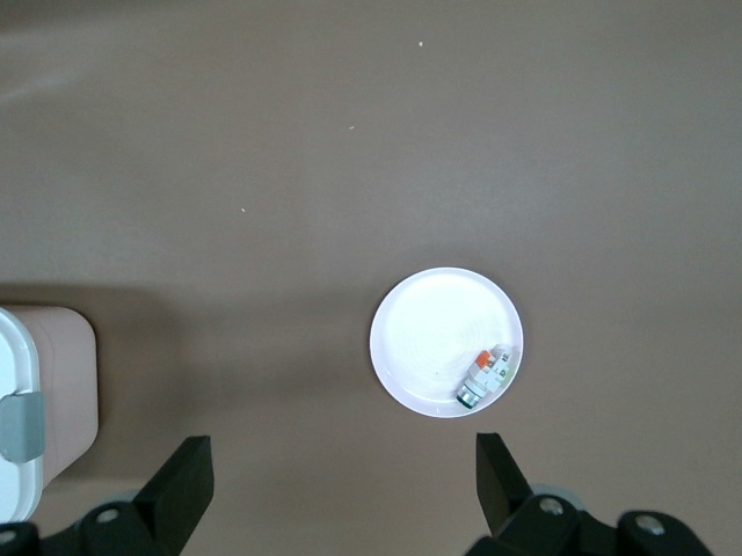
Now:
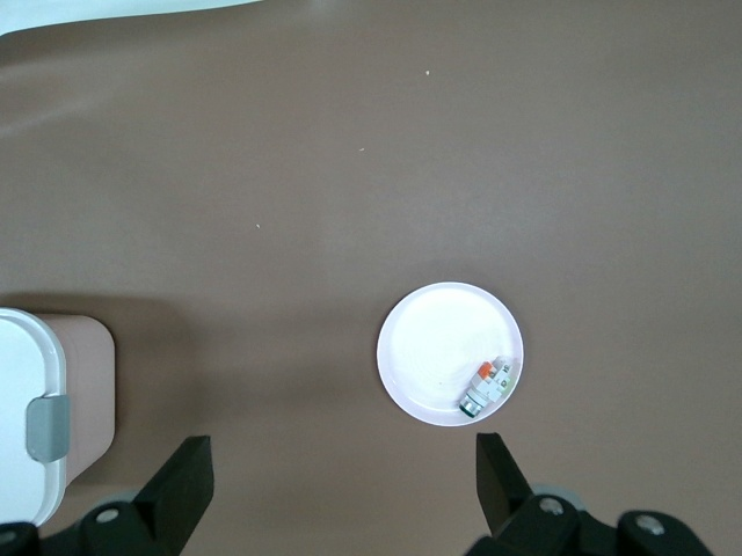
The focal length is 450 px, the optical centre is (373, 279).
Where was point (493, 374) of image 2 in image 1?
[491, 364]
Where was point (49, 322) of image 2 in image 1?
[21, 315]
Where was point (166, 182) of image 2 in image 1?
[145, 165]
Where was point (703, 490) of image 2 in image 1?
[708, 479]
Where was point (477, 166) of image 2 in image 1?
[473, 144]
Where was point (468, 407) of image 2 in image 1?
[466, 397]
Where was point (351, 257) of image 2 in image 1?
[342, 242]
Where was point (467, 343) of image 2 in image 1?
[465, 331]
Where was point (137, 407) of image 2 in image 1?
[121, 401]
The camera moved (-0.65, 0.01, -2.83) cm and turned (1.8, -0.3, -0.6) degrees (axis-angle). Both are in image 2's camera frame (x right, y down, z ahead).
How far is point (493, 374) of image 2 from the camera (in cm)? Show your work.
Same point in image 1: (491, 364)
Lens distortion: small
Corrected for the turn = (491, 364) rotated by (-1.8, 0.3, 0.6) degrees = (493, 380)
Shift in y = 380 − 374 = 6 px, too small to triangulate
Estimated depth ≈ 55.0 cm
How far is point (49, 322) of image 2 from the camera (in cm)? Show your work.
Same point in image 1: (21, 315)
Lens distortion: small
Corrected for the turn = (21, 315) rotated by (-1.8, 0.3, 0.6) degrees = (23, 325)
Shift in x = 23 − 49 = -26 px
Pixels from centre = 23 − 373 = -350 px
Depth = (focal length × move right − pixels from centre × move ahead) ÷ shift = (450 × (-0.65) − (-350) × (-2.83)) ÷ (-26) = (-292.5 − 990.5) ÷ (-26) = -1283 ÷ (-26) = 49.3 cm
